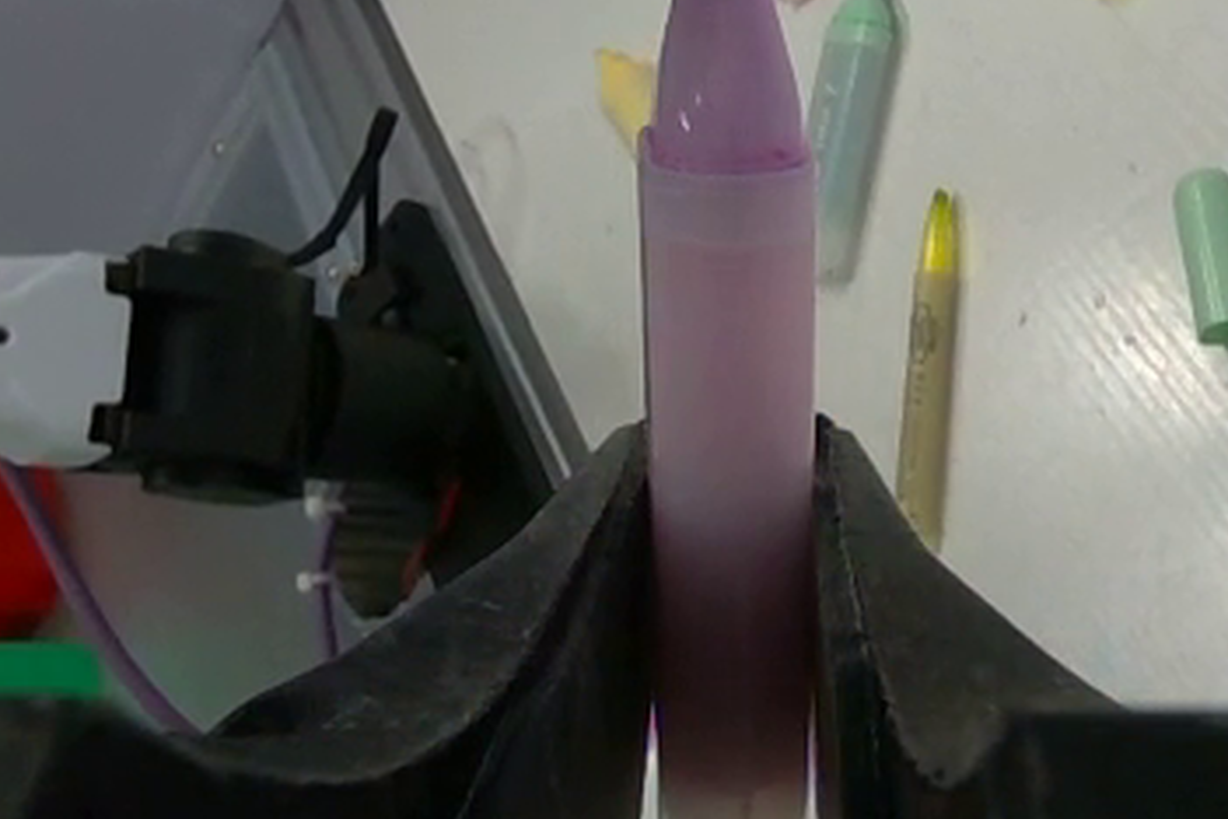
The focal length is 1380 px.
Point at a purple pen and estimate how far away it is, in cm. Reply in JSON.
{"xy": [729, 180], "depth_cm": 10.6}
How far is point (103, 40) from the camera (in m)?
0.70
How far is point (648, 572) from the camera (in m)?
0.10
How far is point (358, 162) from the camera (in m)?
0.61
